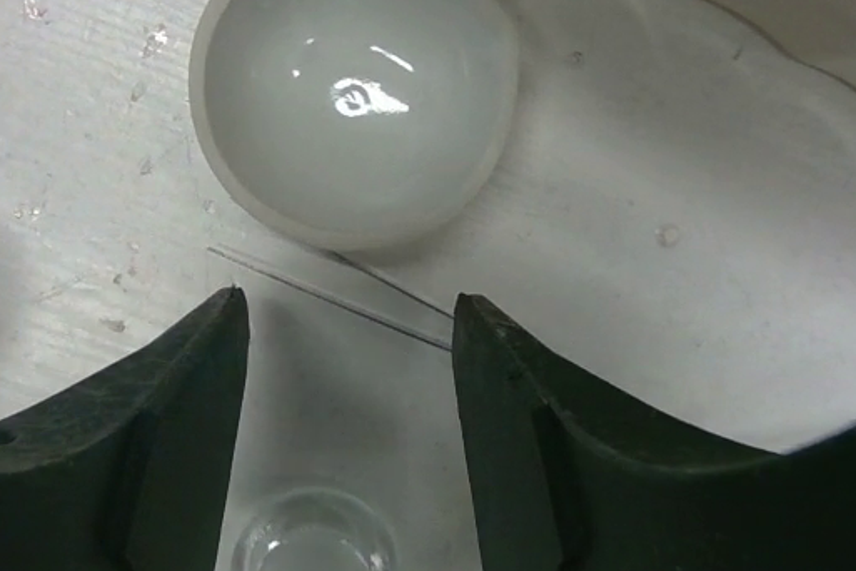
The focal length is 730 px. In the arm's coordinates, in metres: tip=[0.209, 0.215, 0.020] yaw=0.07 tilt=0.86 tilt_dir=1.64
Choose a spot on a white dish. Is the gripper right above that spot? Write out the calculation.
White dish: at (352, 84)
Going straight down, the gripper lands at: (349, 295)
Gap right in the image: about 0.000 m
Gap up in the image: about 0.049 m
Image right, in the arm's axes = (cos(yaw), sin(yaw)) = (cos(0.07), sin(0.07)) = (0.998, 0.070)
Image up, in the arm's axes = (-sin(yaw), cos(yaw)) = (-0.070, 0.998)
Move = gap right * image right + gap up * image up = 0.000 * (0.998, 0.070) + 0.049 * (-0.070, 0.998) = (-0.003, 0.049) m
Target = tip + move = (0.209, 0.215) + (-0.003, 0.049) = (0.206, 0.264) m
Distance to move = sqrt((-0.003)^2 + 0.049^2) = 0.049 m
Lined up (within 0.02 m)? 0.049 >= 0.02, so no
